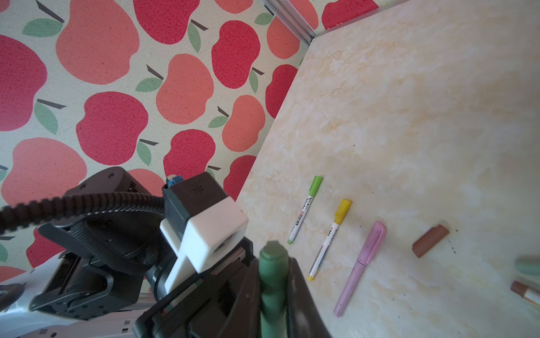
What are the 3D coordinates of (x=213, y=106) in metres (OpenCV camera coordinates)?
(-0.188, -0.161, 0.597)

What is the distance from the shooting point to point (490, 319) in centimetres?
16.8

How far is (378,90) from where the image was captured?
0.347m

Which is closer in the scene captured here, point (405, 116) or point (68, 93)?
point (405, 116)

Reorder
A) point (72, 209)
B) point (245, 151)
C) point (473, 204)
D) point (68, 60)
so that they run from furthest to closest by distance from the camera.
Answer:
point (245, 151) → point (68, 60) → point (473, 204) → point (72, 209)

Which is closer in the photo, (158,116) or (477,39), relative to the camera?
(477,39)

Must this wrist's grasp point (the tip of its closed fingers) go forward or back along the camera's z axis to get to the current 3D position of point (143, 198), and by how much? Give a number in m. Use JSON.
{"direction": "forward", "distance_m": 0.023}

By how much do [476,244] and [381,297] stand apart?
115 mm

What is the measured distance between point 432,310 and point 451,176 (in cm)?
13.9

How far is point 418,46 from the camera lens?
0.316 m

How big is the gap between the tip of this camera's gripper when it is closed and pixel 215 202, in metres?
0.048

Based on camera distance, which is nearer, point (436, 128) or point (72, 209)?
point (72, 209)

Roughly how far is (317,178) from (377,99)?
0.172 meters

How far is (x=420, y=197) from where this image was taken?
0.788 feet

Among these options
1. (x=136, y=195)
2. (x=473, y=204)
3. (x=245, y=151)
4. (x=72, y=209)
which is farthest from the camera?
(x=245, y=151)

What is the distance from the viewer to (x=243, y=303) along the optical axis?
6.5 cm

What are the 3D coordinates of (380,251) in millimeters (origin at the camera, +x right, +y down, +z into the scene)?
(145, 114, 254)

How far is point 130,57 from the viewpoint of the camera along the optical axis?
47.7 cm

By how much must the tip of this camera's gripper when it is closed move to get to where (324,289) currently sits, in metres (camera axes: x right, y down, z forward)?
(0.083, 0.139, 0.202)

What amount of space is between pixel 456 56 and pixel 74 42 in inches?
28.89

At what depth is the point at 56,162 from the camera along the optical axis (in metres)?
0.465

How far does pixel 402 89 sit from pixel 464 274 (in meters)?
0.249

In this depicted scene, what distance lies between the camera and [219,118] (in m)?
0.614

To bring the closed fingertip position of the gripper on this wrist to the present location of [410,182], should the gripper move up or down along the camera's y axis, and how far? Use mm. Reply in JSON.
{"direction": "up", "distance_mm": 22}

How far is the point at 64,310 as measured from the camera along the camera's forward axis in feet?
0.587

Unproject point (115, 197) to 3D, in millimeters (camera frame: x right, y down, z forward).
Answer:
(-87, 19, 104)

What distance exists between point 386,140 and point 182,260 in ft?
1.028
